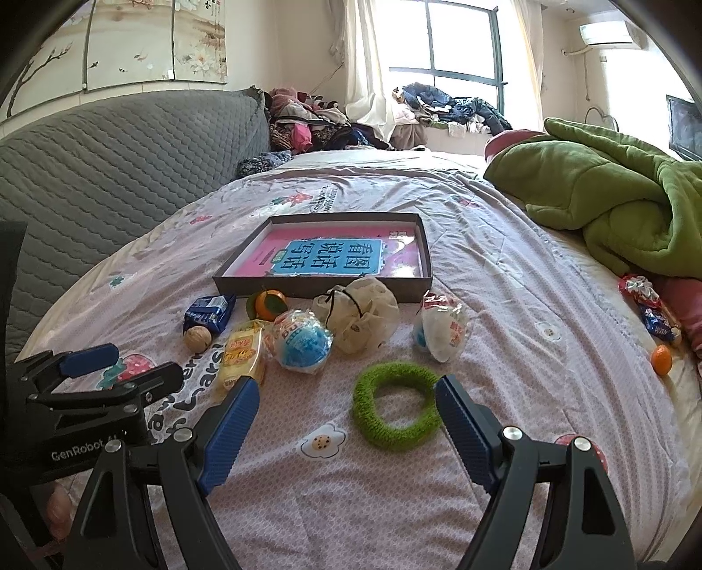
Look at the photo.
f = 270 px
The estimated depth of point x=443, y=301 from the camera is 23.8cm.
Between point x=344, y=125 and point x=488, y=245, the lens is nearest to point x=488, y=245.
Point x=523, y=318 is at a depth of 26.2cm.
The distance separating point x=237, y=382 and point x=344, y=125 is roughly 225.1cm.
The distance between the lens and point x=353, y=107 is 192.9cm.
In this image, the depth of point x=382, y=384 is roughly 20.9cm.
In this image, the depth of point x=237, y=382 is roughly 10.7cm.
In the real scene, point x=488, y=245 and point x=443, y=301 are separated by 25.3cm, point to point.
